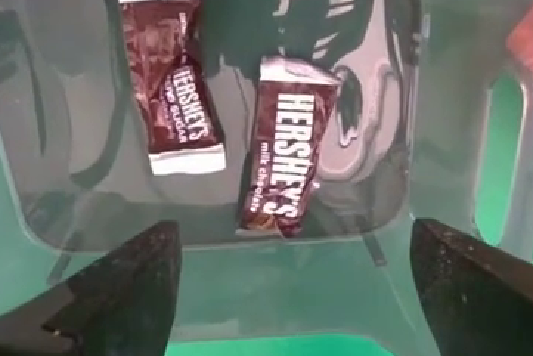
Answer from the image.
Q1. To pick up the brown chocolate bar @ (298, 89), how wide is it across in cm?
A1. 2.7 centimeters

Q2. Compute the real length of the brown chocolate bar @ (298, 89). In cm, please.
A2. 7.0 centimeters

